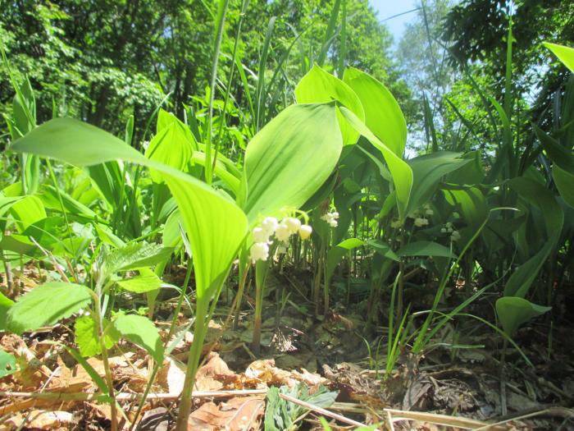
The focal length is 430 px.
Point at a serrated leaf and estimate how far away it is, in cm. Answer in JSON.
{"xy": [47, 305], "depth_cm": 23.9}
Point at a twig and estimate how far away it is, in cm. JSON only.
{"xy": [435, 419], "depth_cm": 31.8}
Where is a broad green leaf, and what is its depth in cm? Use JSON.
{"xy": [189, 194], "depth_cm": 23.5}
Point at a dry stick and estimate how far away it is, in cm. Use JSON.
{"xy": [321, 410], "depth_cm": 32.2}
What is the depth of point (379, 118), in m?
0.46
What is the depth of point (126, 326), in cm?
25.1
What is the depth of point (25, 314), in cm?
23.7
